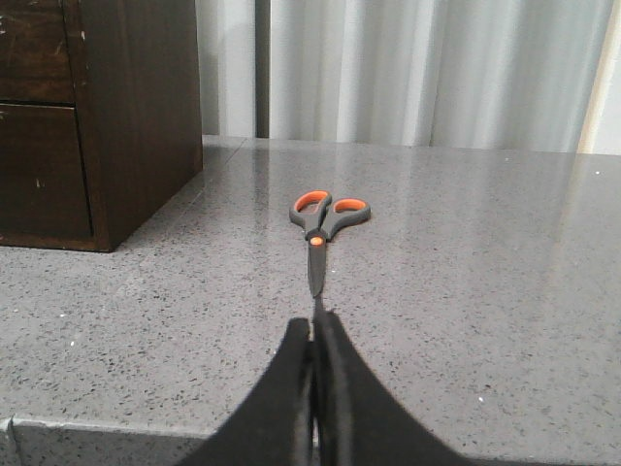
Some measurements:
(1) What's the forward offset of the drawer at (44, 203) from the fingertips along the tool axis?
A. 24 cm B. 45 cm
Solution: A
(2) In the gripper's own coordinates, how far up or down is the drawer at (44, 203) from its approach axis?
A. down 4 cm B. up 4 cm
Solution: A
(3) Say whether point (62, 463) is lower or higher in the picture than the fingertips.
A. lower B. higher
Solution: A
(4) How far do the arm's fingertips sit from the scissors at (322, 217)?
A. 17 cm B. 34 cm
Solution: B
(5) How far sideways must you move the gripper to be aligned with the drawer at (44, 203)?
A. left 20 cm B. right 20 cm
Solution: A
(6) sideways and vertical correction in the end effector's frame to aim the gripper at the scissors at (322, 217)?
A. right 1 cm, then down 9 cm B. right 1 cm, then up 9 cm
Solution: A
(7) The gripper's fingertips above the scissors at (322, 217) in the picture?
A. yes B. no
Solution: B
